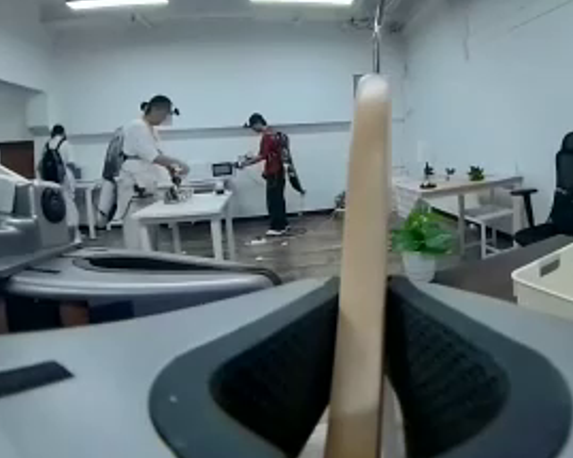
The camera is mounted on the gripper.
Tell me how far into the scene point 403,20 sits, measured from the camera.
(a) 24.9 feet
(b) 88.4 feet
(c) 46.9 feet
(d) 13.2 feet
d
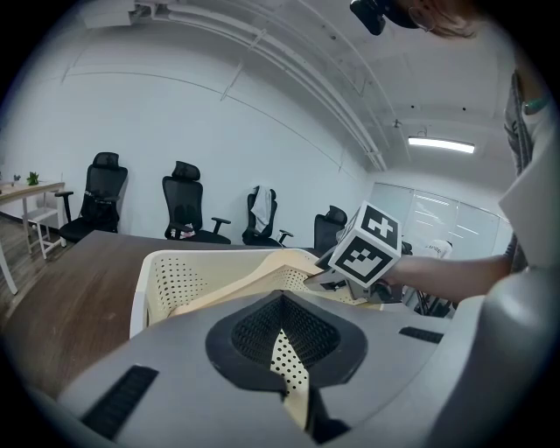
Tell me how far into the scene point 318,193 sits, measured from the camera.
(a) 4.2 feet
(b) 7.9 feet
b
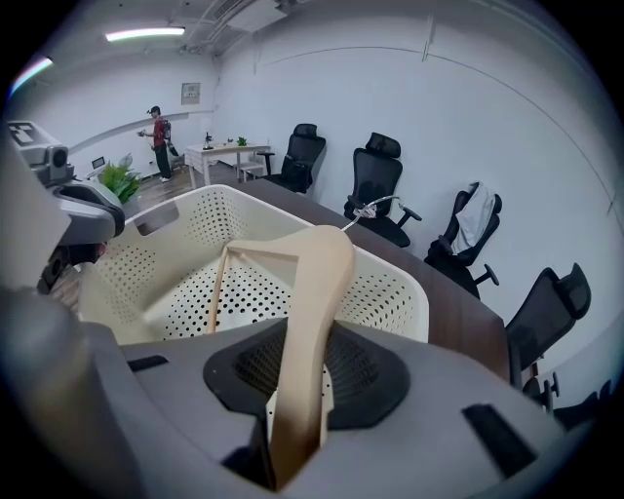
Tell me how far into the scene point 263,289 sits, measured from the camera.
(a) 0.4 feet
(b) 3.1 feet
(c) 0.8 feet
(d) 1.6 feet
c
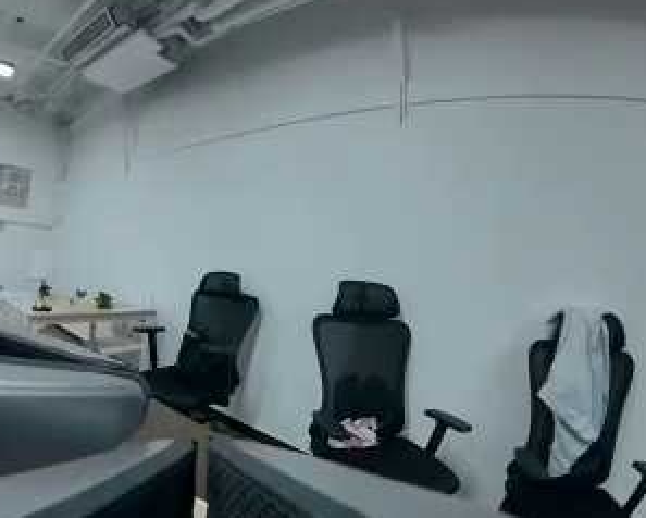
Tell me how far into the scene point 490,358 sits, measured from the camera.
(a) 2.7 feet
(b) 5.1 feet
(c) 1.5 feet
b
